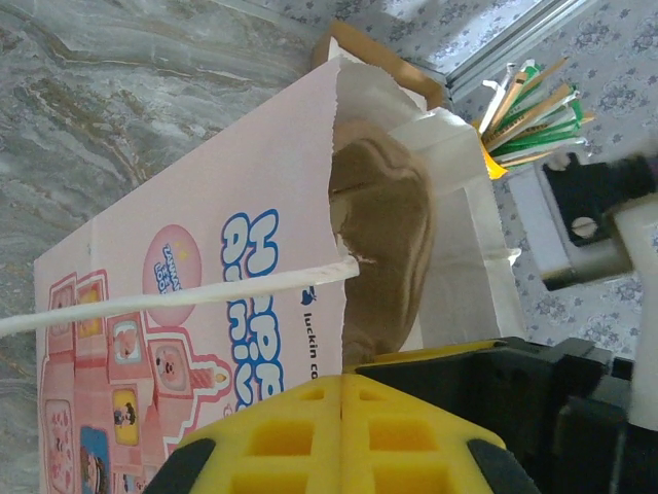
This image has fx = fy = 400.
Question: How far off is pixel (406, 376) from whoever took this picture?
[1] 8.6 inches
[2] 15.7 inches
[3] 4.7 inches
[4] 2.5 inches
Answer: [3] 4.7 inches

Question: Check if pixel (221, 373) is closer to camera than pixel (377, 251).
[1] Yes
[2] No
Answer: [1] Yes

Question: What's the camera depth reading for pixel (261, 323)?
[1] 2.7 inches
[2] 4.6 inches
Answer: [2] 4.6 inches

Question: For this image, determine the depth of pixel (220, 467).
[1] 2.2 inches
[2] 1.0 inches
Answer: [1] 2.2 inches

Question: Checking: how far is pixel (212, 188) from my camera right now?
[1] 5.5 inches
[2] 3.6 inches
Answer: [1] 5.5 inches

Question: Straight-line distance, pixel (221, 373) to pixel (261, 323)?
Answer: 1.1 inches

